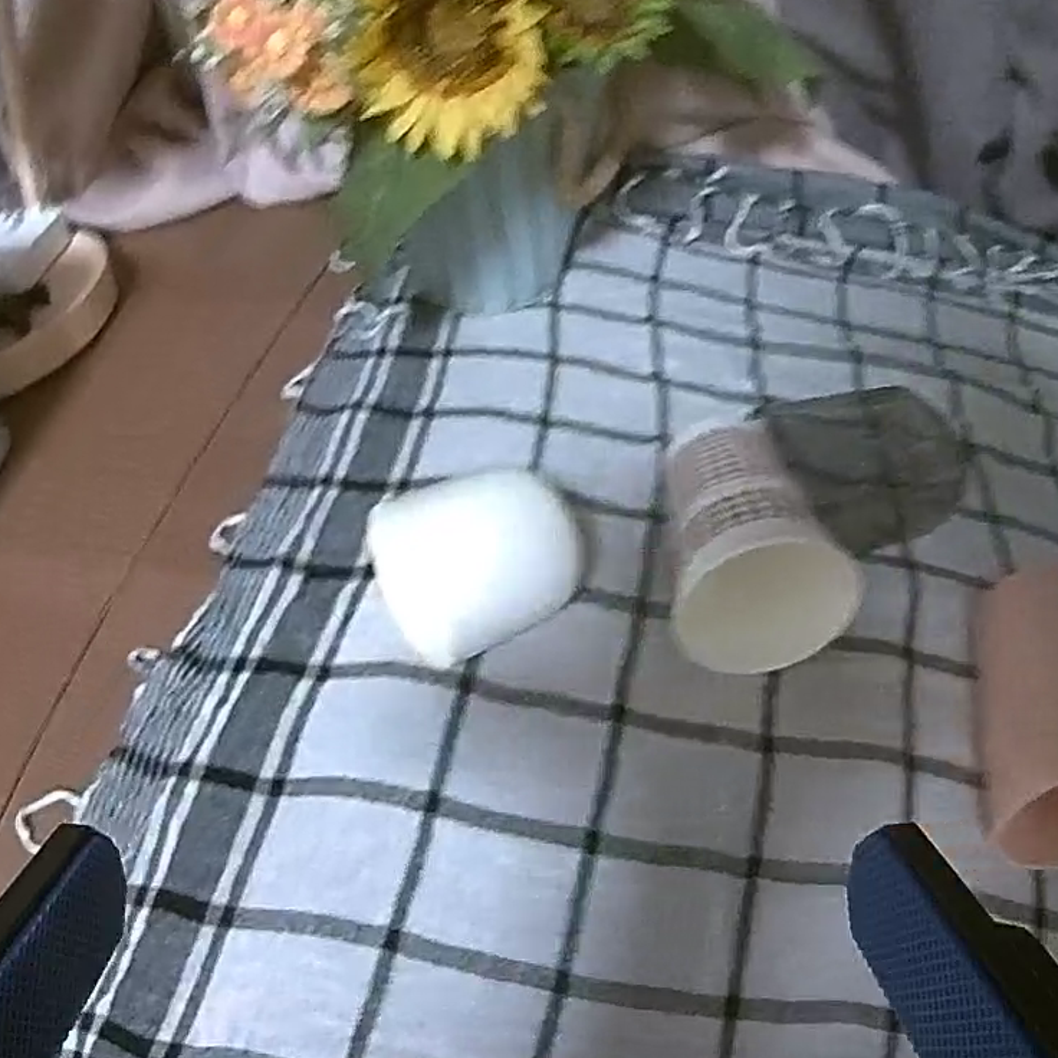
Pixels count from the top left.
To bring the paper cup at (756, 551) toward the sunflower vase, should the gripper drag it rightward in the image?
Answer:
no
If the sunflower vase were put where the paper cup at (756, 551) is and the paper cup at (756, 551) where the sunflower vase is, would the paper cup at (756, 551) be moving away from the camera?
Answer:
yes
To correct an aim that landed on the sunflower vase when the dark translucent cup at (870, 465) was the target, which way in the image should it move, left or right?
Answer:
right
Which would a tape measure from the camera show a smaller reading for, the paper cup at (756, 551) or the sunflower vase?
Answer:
the paper cup
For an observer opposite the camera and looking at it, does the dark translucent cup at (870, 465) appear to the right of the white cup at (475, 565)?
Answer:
no
